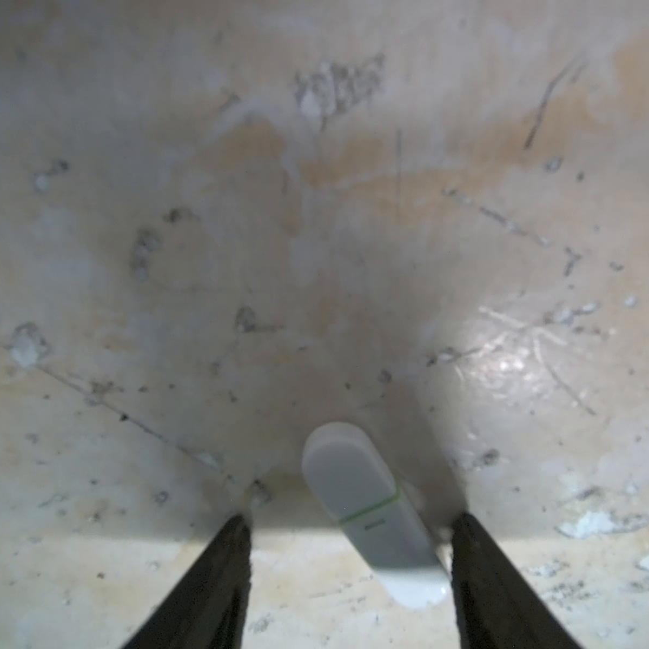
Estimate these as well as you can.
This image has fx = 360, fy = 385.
Determine, in the wrist camera frame, whether the TCP must shift up or down to point straight at the white flash drive at 368,506.
Answer: up
What is the distance between the camera and the white flash drive at 368,506?
Answer: roughly 83 millimetres
